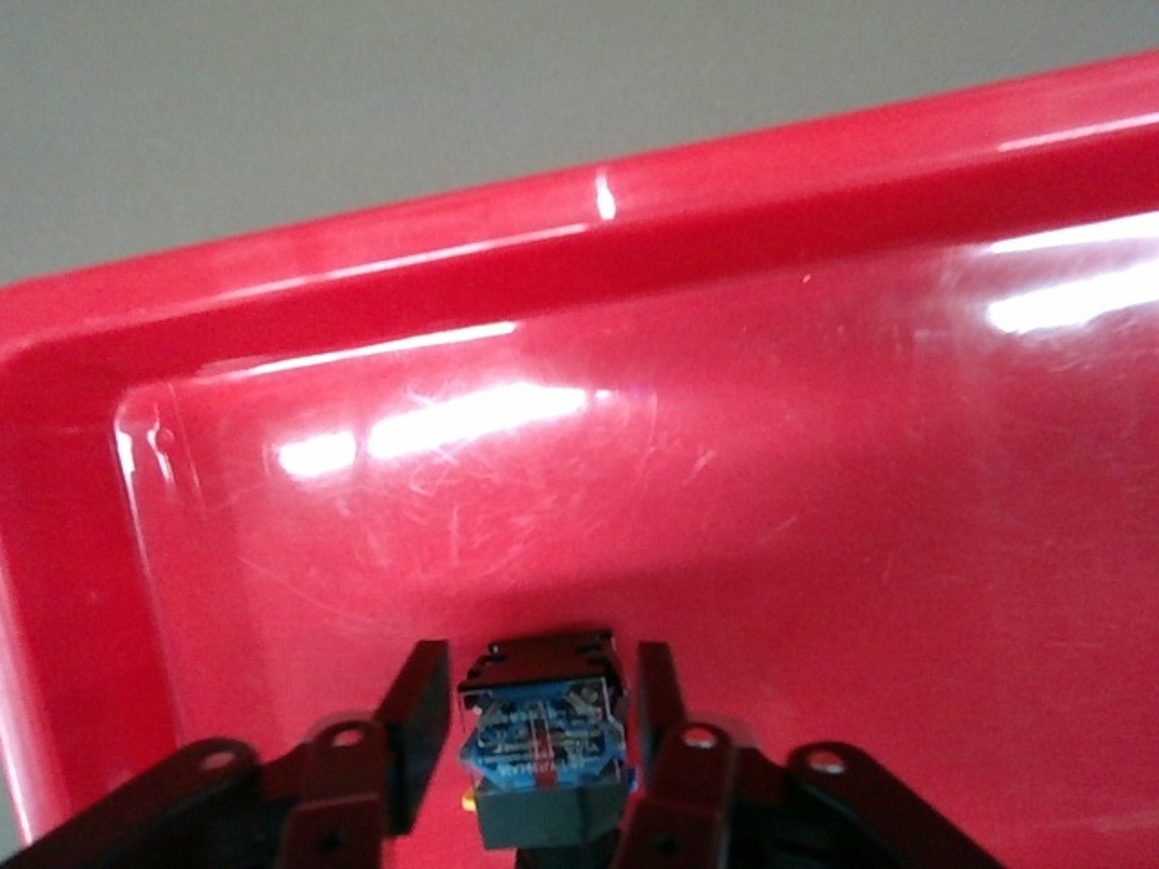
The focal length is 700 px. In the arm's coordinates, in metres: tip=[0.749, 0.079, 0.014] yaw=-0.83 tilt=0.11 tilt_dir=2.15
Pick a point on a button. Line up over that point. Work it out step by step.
Button: at (545, 734)
Going straight down, the gripper lands at: (541, 707)
Gap right in the picture: about 0.004 m
Gap up in the picture: about 0.001 m
Picture right, in the arm's axes = (cos(yaw), sin(yaw)) = (cos(-0.83), sin(-0.83)) = (0.675, -0.738)
Picture up, in the arm's axes = (-sin(yaw), cos(yaw)) = (0.738, 0.675)
Move = gap right * picture right + gap up * picture up = 0.004 * (0.675, -0.738) + 0.001 * (0.738, 0.675) = (0.003, -0.002) m
Target = tip + move = (0.749, 0.079) + (0.003, -0.002) = (0.752, 0.077) m
Length of the move = sqrt(0.003^2 + (-0.002)^2) = 0.004 m
Already lined up (within 0.02 m)? 0.004 < 0.02, so yes
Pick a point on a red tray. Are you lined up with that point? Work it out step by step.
Red tray: at (725, 455)
Going straight down, the gripper lands at: (541, 707)
Gap right in the picture: about 0.043 m
Gap up in the picture: about 0.058 m
Picture right, in the arm's axes = (cos(yaw), sin(yaw)) = (cos(-0.83), sin(-0.83)) = (0.675, -0.738)
Picture up, in the arm's axes = (-sin(yaw), cos(yaw)) = (0.738, 0.675)
Move = gap right * picture right + gap up * picture up = 0.043 * (0.675, -0.738) + 0.058 * (0.738, 0.675) = (0.072, 0.007) m
Target = tip + move = (0.749, 0.079) + (0.072, 0.007) = (0.821, 0.086) m
Length of the move = sqrt(0.072^2 + 0.007^2) = 0.072 m
Lined up (within 0.02 m)? 0.072 >= 0.02, so no
